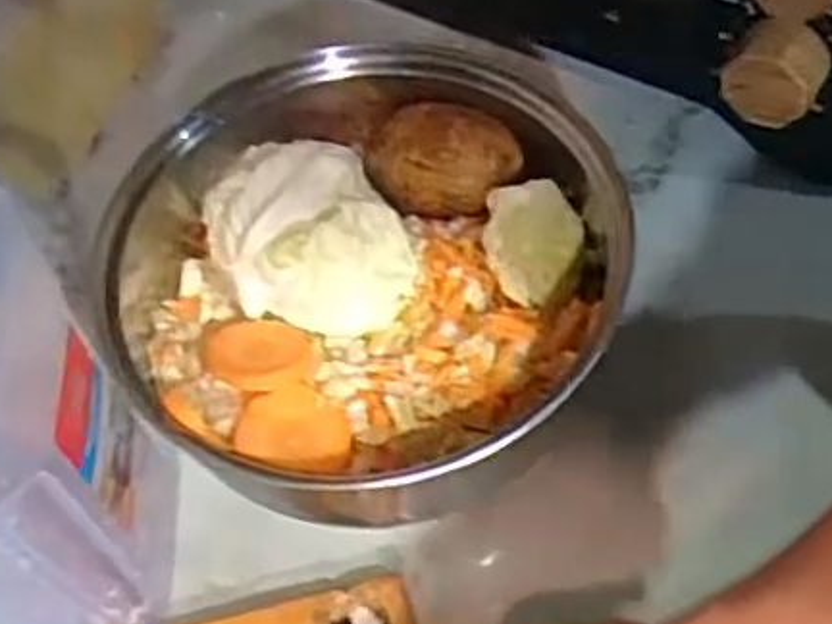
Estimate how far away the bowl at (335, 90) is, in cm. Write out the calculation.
Opposite edges: (90, 260), (634, 260)
Real size ≈ 23.0 cm
Size in pixels = 634 − 90 = 544 px
Focal length ≈ 1070 px
Distance = focal length × real size / size in pixels = 1070 × 23.0 / 544 = 45.2 cm
